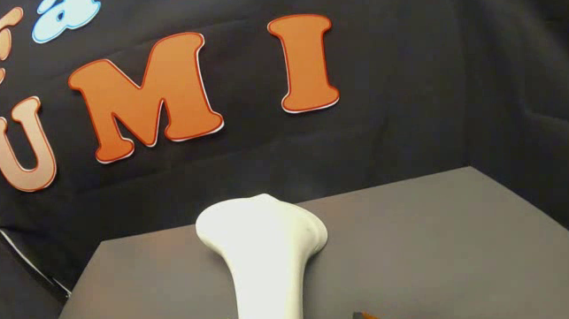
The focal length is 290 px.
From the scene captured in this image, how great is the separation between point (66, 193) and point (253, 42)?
0.737 meters

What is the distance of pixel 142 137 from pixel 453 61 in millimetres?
1078

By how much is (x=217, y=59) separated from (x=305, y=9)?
12.23 inches

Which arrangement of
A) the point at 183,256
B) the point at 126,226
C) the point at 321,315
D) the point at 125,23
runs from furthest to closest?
the point at 126,226, the point at 125,23, the point at 183,256, the point at 321,315

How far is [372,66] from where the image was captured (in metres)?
0.831

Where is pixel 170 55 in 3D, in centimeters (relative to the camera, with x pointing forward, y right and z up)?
(65.2, -29.3, 32.2)

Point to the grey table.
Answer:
(480, 258)

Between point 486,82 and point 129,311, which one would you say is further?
point 486,82

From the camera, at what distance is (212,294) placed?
20.8 cm

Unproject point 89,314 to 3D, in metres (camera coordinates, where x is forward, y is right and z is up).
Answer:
(0.192, -0.201, -0.166)

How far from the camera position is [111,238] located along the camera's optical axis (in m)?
0.759

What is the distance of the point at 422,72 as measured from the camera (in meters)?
0.871

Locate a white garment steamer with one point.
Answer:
(267, 292)

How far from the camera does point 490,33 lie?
686mm

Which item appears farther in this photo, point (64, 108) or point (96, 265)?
point (64, 108)

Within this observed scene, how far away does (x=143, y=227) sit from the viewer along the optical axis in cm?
78.1

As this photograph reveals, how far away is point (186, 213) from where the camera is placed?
0.810m

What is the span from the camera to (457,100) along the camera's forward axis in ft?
3.025

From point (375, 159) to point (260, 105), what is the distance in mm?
444
